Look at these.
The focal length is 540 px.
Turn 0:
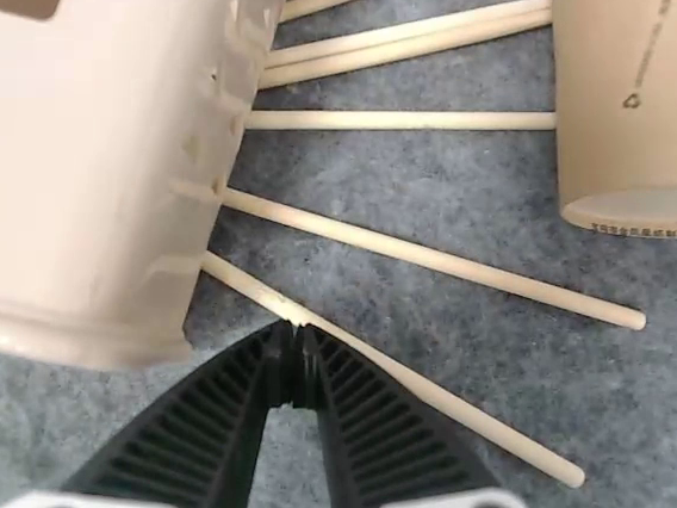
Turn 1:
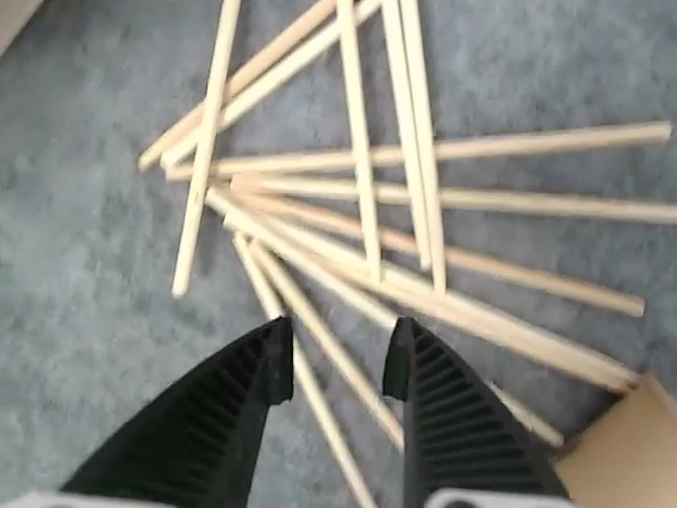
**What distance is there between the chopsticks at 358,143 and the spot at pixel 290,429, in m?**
~0.128 m.

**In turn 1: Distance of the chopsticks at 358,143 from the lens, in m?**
~0.206 m.

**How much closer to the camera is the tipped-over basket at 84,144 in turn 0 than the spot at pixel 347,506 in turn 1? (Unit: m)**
0.162 m.

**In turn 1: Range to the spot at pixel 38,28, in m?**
~0.186 m.

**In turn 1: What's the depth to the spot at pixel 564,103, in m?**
~0.214 m.

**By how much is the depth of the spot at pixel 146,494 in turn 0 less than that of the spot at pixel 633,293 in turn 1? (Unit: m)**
0.162 m.

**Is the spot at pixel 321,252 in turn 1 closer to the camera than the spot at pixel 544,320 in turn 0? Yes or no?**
No.

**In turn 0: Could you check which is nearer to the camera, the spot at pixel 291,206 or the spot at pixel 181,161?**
The spot at pixel 181,161.

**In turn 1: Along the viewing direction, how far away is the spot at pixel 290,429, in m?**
~0.241 m.

